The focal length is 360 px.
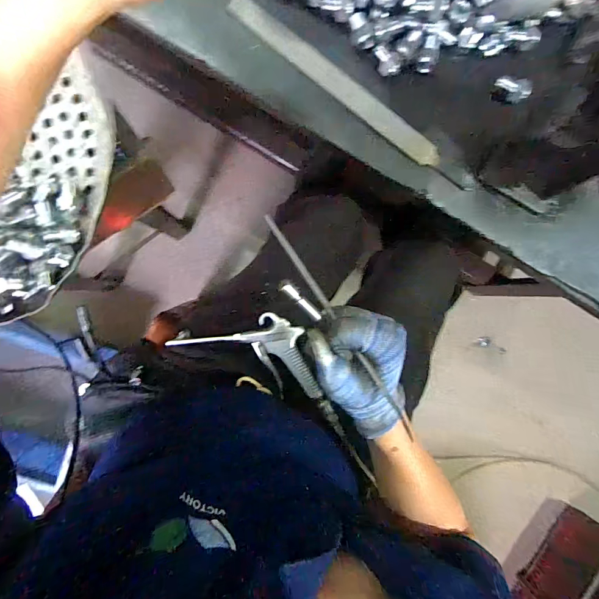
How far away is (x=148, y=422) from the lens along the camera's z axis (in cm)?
43.9

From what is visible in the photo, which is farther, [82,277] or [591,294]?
[82,277]

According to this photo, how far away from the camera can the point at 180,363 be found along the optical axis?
47.3 centimetres

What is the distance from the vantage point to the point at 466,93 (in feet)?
1.31

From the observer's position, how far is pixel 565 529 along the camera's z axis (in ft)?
3.38

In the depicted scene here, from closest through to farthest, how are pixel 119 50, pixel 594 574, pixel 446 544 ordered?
1. pixel 446 544
2. pixel 119 50
3. pixel 594 574

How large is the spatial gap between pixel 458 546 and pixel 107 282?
2.743ft

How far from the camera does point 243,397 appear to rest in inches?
18.08

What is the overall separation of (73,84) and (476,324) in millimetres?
1138

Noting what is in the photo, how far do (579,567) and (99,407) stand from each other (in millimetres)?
1317

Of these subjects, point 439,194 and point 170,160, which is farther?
point 170,160

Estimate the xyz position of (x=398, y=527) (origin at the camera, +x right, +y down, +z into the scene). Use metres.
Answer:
(0.102, 0.234, 0.372)

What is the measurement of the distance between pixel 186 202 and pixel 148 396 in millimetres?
610

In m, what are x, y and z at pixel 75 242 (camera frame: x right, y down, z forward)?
(-0.237, -0.061, 0.385)

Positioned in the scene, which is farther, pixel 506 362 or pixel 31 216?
pixel 506 362

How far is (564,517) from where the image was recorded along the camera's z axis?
1.03 metres

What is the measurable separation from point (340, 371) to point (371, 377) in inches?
0.99

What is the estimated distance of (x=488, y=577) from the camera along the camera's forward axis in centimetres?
33.7

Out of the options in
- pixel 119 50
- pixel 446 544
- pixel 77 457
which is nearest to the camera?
pixel 446 544

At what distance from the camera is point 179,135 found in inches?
36.96

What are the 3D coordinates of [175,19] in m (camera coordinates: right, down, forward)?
(-0.123, -0.279, 0.361)

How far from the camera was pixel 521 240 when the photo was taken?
0.41 meters

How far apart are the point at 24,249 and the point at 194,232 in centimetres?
58.9
